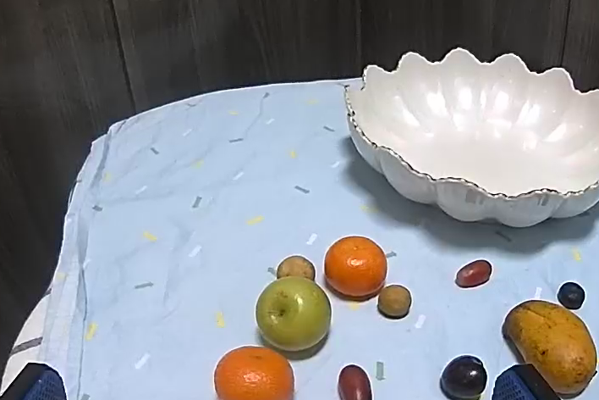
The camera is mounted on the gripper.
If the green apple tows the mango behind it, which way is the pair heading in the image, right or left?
left
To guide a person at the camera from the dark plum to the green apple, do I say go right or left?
left
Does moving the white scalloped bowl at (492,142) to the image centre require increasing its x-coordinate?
no
